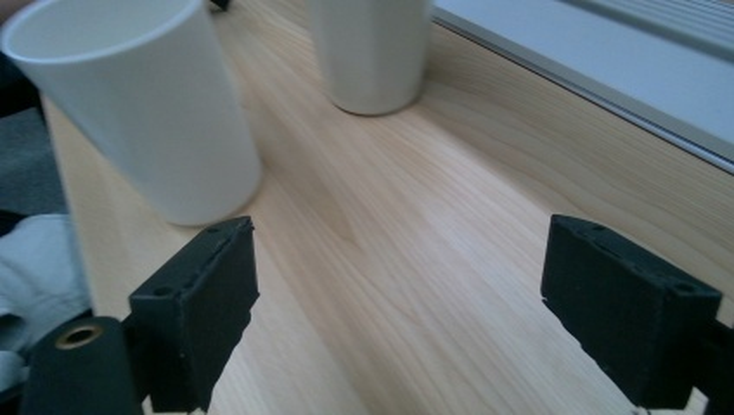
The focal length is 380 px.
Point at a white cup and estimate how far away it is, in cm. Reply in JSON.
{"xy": [120, 57], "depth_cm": 12.5}
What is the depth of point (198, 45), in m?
0.145
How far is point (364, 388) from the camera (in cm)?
15.0
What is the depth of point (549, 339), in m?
0.157
